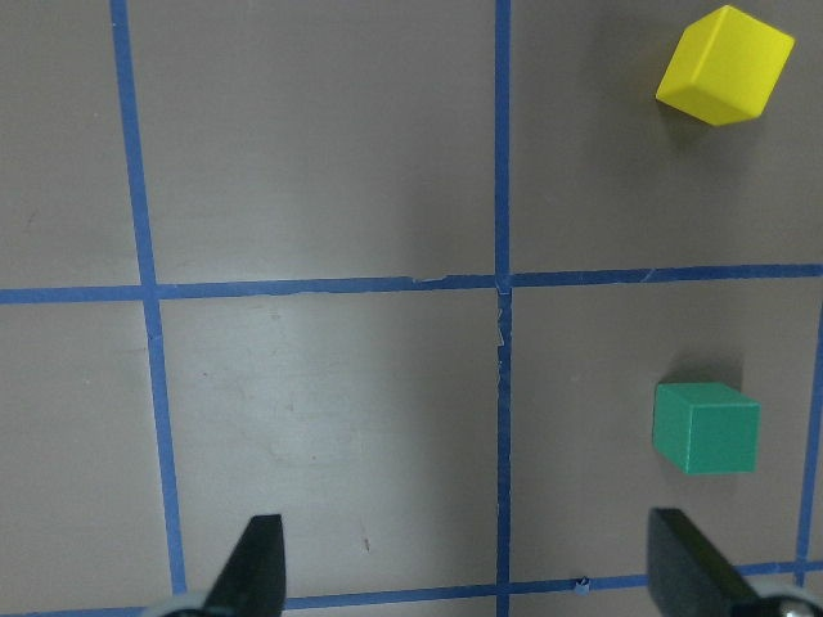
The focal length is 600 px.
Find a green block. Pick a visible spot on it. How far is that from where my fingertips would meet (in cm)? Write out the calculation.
Where the fingertips would meet: at (461, 524), depth ≈ 16.0 cm
Green block: at (706, 426), depth ≈ 39.3 cm
Forward = object depth - fingertip depth = 39.3 - 16.0 = 23.3 cm
Right of the fingertips ≈ 18.0 cm
Down from the fingertips ≈ 1.9 cm
Total distance = √(forward² + right² + down²) = √(23.3² + 18.0² + 1.9²) = 29.5 cm
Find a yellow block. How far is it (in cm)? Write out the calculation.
Pixel: (724, 62)
Opposite edges: (676, 44), (772, 91)
Size in pixels = √((772 - 676)² + (91 - 44)²) = 107 px
Real size ≈ 6.9 cm
Distance from the camera = focal length × real size / size in pixels = 600 × 6.9 / 107 = 38.7 cm
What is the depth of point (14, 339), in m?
0.40
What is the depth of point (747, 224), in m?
0.42
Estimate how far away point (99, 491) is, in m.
0.42
